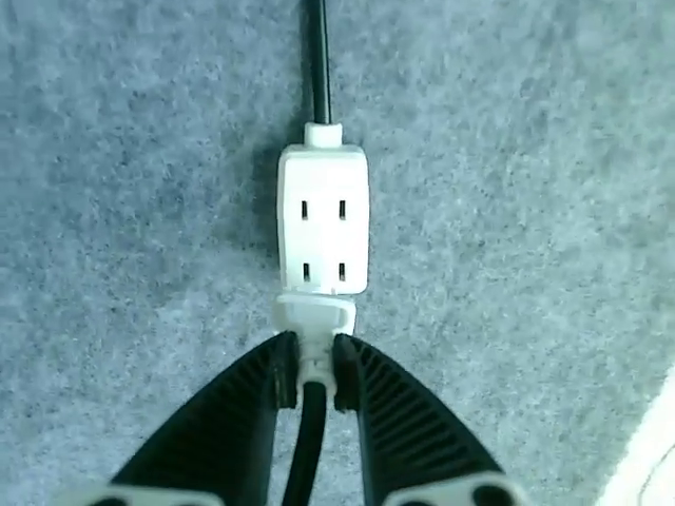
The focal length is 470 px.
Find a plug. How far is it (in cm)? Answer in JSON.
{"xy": [322, 192], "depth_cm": 14.6}
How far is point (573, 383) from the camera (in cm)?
20.6
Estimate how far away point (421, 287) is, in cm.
18.3
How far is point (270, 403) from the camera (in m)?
0.11
